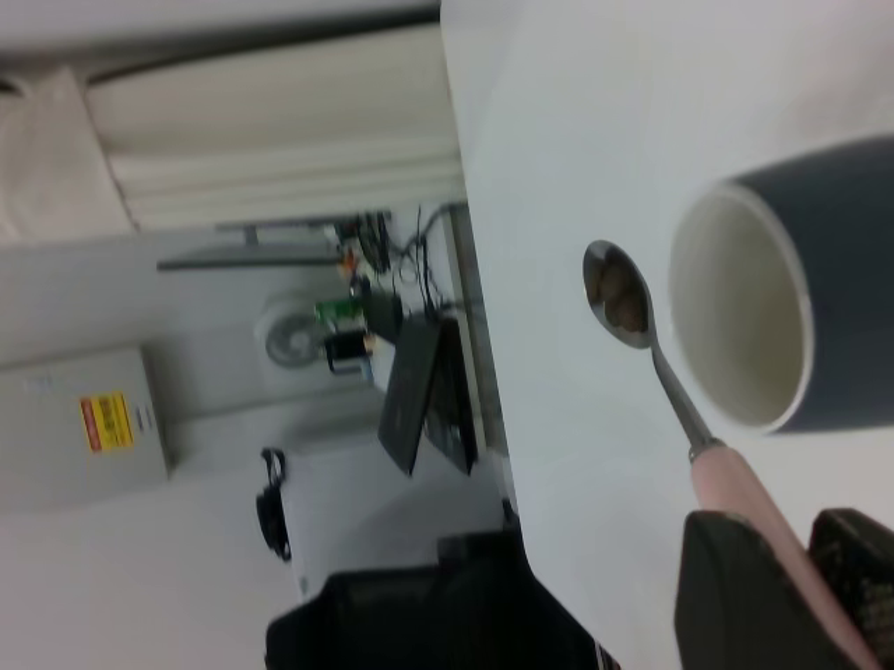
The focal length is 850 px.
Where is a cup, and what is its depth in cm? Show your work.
Location: (784, 251)
Endpoints: (781, 164), (781, 430)
Size in the image = 430 - 164 = 266 px
True size ≈ 7.7 cm
Distance = focal length × true size / size in the image = 850 × 7.7 / 266 = 24.6 cm
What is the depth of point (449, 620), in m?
2.18
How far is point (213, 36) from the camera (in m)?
0.78
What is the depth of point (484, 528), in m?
2.95
